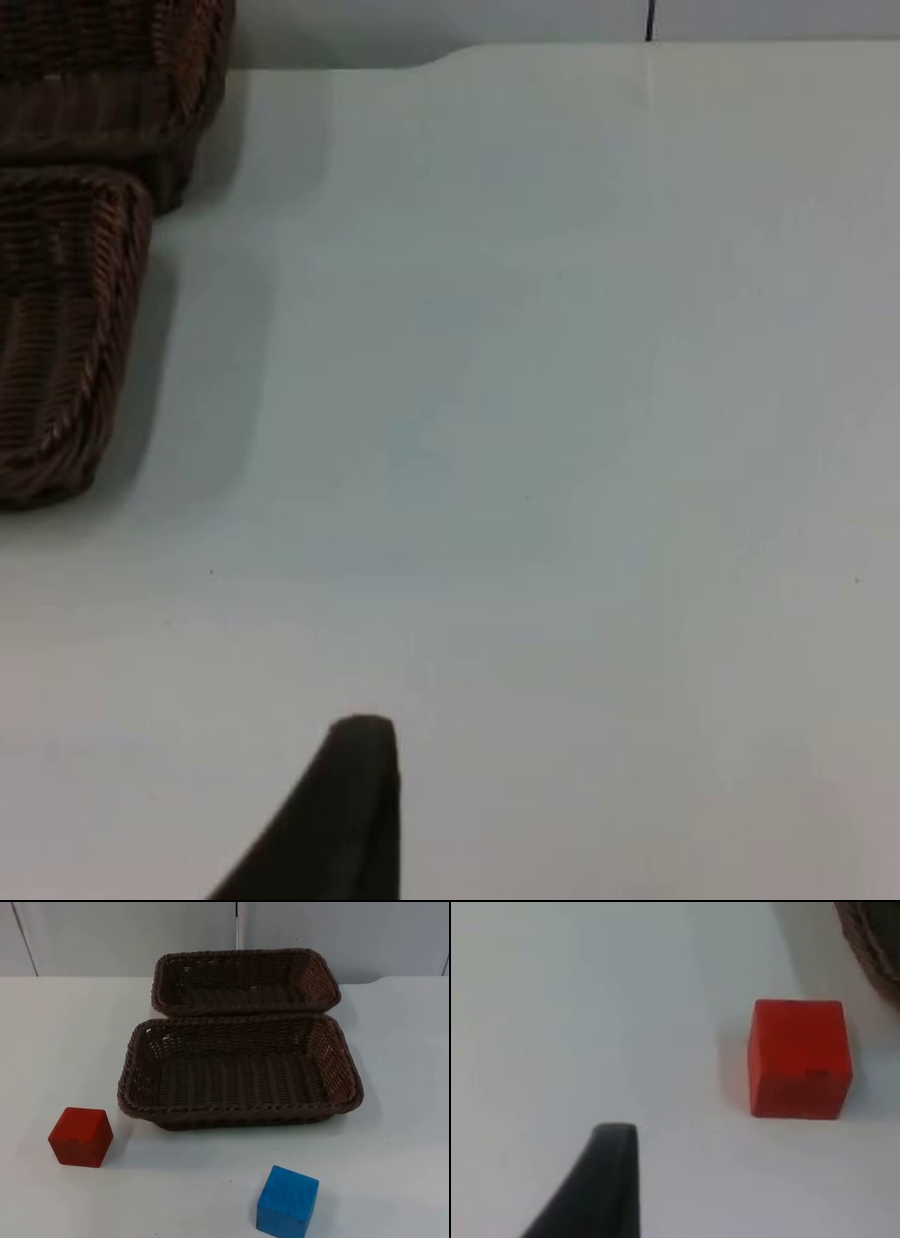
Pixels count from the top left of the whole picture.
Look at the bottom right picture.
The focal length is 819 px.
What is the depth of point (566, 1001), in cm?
51.8
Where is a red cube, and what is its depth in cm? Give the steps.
Pixel: (802, 1057)
Opposite edges: (800, 1000), (800, 1118)
Span in the image = 1118 - 1000 = 118 px
Actual span ≈ 6.6 cm
Distance = focal length * actual span / span in the image = 819 * 6.6 / 118 = 45.8 cm
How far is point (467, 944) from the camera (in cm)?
54.8
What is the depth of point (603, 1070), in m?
0.48
